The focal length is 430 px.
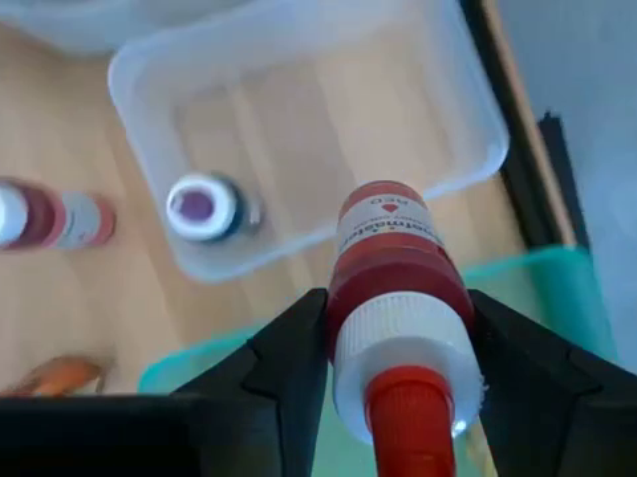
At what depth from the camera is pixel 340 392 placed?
7.7 cm

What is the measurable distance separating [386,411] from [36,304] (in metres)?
0.291

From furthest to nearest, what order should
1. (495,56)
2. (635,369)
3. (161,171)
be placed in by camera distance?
1. (635,369)
2. (495,56)
3. (161,171)

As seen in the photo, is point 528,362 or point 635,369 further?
point 635,369

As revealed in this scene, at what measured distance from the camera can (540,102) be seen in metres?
1.122

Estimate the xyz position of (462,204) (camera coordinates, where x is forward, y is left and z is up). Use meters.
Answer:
(0.288, -0.099, 0.023)

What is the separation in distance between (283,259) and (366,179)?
0.077 meters

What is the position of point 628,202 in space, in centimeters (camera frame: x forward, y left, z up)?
(112.5, -86.7, 10.2)

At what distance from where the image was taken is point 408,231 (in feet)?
0.345

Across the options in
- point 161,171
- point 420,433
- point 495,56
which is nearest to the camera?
point 420,433

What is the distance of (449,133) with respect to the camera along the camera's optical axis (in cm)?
28.7

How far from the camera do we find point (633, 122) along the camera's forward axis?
1.121 m

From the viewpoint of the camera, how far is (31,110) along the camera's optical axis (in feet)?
0.949

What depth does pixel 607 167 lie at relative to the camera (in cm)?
112.3

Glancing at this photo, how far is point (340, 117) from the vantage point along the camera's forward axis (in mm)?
288

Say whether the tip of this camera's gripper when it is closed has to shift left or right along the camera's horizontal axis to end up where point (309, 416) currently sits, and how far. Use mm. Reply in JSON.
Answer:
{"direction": "left", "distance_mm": 22}

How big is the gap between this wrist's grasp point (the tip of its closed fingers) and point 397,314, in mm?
31

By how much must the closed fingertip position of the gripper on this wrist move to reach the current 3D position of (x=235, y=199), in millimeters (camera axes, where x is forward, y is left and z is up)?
(95, 58, 36)

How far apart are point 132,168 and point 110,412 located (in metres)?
0.279

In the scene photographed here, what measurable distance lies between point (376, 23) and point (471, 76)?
9.1 centimetres

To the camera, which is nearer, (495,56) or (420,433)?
(420,433)

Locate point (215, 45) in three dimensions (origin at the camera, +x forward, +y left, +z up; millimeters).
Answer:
(248, 57, 109)

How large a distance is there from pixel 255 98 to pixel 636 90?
1.290 m

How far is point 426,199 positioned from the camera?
290 millimetres

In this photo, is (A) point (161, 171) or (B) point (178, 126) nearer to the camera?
(A) point (161, 171)

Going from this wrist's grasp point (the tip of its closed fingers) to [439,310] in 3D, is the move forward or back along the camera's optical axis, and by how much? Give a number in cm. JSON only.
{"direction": "back", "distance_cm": 2.8}

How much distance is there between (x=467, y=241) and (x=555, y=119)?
0.481m
